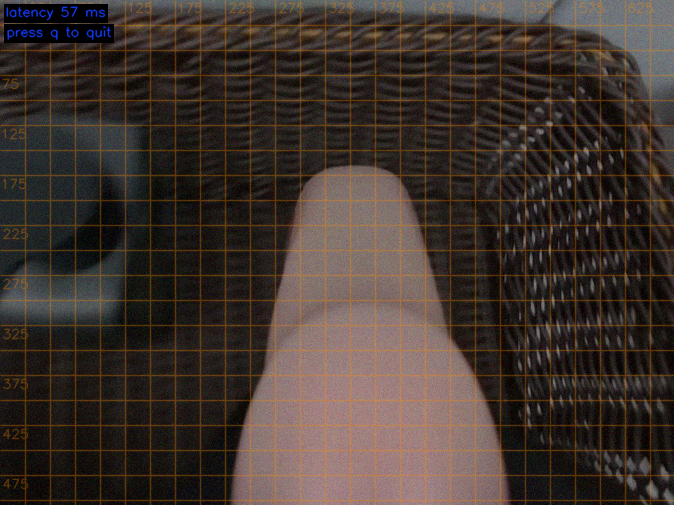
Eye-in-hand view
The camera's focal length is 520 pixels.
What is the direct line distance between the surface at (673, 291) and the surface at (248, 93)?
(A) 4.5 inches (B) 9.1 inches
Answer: B
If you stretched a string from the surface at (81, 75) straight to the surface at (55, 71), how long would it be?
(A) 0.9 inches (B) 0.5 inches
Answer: B
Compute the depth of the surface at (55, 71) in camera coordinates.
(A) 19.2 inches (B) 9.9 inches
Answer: B
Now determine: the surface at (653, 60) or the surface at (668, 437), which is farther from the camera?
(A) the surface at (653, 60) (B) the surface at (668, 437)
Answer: A
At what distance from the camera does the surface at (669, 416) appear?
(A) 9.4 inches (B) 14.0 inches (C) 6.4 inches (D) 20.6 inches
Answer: A
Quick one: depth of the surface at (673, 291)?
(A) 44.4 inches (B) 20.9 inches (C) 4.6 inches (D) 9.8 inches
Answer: D
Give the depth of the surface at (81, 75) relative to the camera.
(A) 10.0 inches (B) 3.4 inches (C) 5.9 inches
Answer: A
